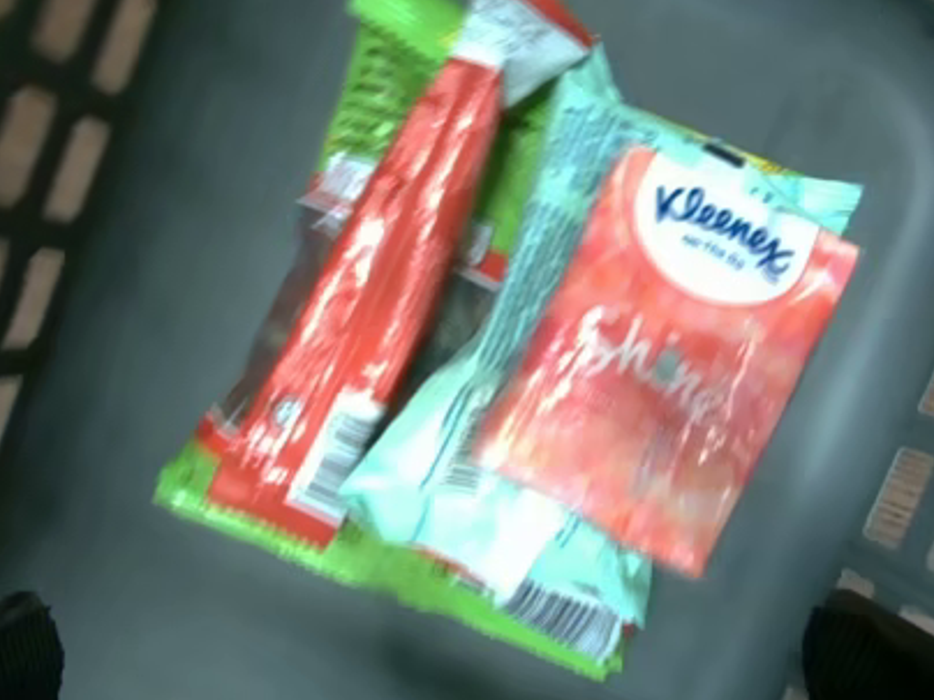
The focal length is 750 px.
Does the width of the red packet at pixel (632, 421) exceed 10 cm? No
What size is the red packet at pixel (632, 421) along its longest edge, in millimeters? 76 mm
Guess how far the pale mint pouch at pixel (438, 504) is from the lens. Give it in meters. 0.179 m
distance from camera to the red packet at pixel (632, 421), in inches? 5.7 in
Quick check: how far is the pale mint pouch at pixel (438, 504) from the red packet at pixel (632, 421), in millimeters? 55 mm
